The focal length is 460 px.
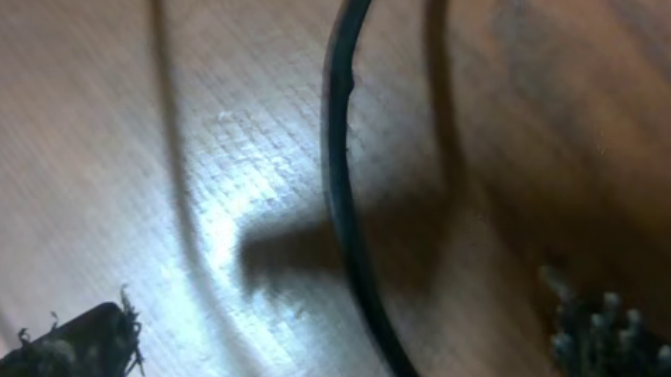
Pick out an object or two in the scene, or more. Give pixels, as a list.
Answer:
- black strand (348,196)

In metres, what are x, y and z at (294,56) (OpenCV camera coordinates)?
(-0.010, -0.031, 0.107)

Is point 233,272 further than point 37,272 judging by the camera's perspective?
No

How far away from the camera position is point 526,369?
0.336 ft

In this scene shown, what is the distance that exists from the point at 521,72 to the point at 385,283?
0.056 m

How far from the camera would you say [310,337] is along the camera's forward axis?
0.388ft

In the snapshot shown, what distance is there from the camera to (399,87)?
0.101 meters

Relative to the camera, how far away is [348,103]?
0.105 meters

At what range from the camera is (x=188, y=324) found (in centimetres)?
13.0

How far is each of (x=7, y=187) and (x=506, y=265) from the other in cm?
14.9

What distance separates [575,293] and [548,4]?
60 mm

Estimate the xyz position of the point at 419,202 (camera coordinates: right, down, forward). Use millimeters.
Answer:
(19, 3, 104)

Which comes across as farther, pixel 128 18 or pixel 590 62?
pixel 128 18

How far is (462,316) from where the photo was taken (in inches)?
4.13

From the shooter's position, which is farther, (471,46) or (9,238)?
(9,238)

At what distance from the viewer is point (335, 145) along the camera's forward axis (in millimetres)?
107

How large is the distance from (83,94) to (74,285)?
0.193ft

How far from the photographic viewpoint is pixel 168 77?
0.118 m
